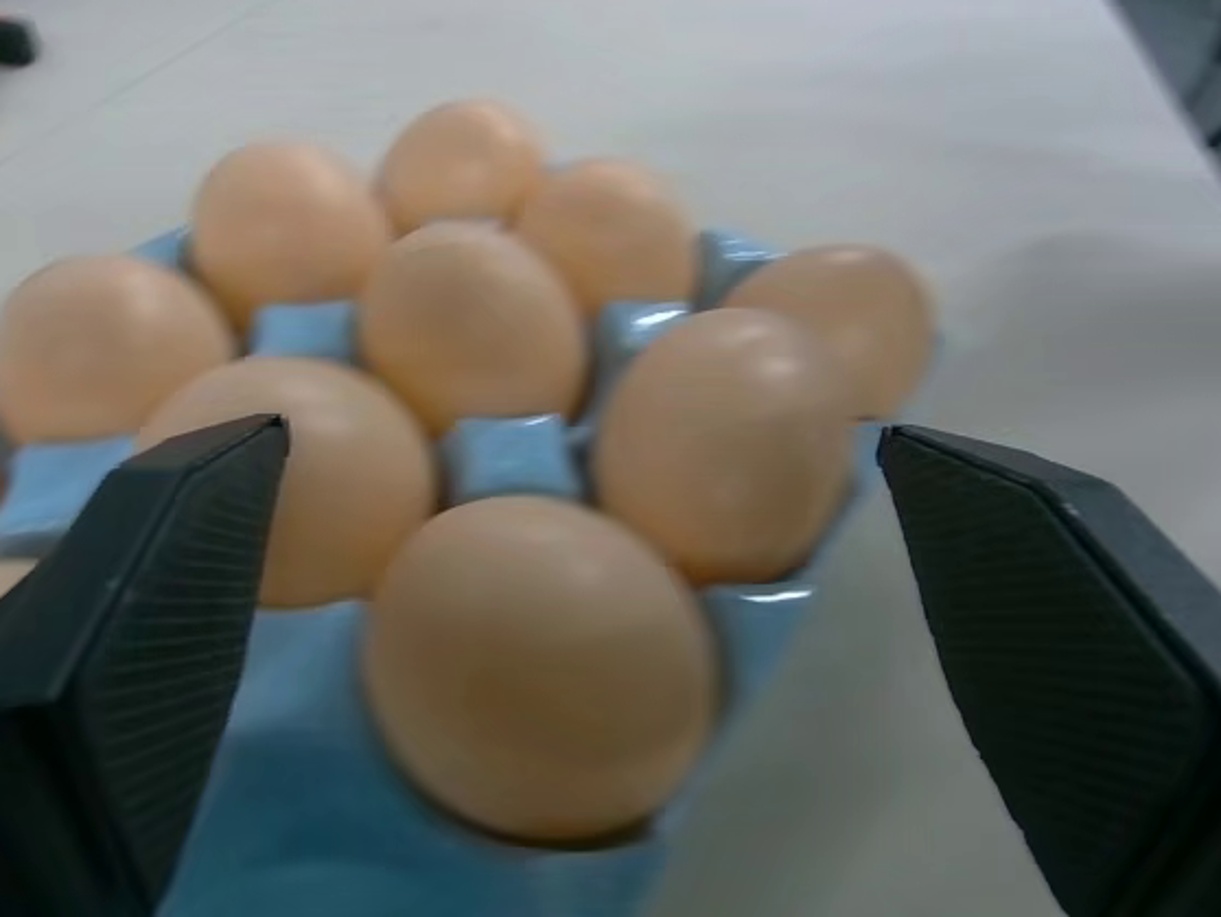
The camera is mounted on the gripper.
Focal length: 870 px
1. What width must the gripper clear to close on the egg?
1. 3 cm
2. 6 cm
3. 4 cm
3
